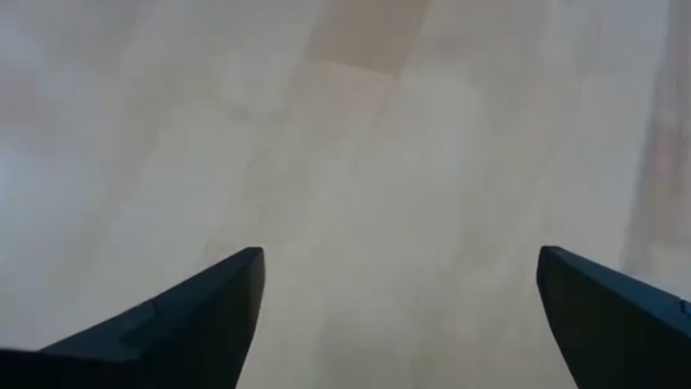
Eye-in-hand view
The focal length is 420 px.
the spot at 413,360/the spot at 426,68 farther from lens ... spot at 426,68
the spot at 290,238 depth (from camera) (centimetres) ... 15.7
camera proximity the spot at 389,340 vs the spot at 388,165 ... spot at 389,340
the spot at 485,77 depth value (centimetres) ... 16.7
